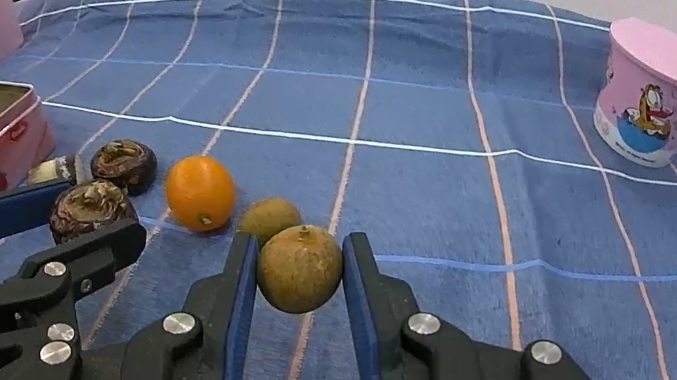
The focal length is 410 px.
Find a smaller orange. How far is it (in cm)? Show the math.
Pixel: (199, 189)
Opposite edges: (200, 156), (200, 231)
Size in pixels = 231 − 156 = 75 px
Physical size ≈ 3.8 cm
Distance from the camera = focal length × physical size ÷ size in pixels = 410 × 3.8 ÷ 75 = 20.8 cm
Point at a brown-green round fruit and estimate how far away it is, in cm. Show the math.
Pixel: (300, 264)
Opposite edges: (299, 225), (299, 313)
Size in pixels = 313 − 225 = 88 px
Physical size ≈ 2.5 cm
Distance from the camera = focal length × physical size ÷ size in pixels = 410 × 2.5 ÷ 88 = 11.6 cm
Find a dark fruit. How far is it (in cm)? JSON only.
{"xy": [122, 162], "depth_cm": 22.1}
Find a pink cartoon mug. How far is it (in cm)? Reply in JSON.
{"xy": [646, 108], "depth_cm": 20.9}
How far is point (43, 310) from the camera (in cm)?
8.8
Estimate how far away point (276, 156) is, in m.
0.253
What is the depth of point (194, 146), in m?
0.262
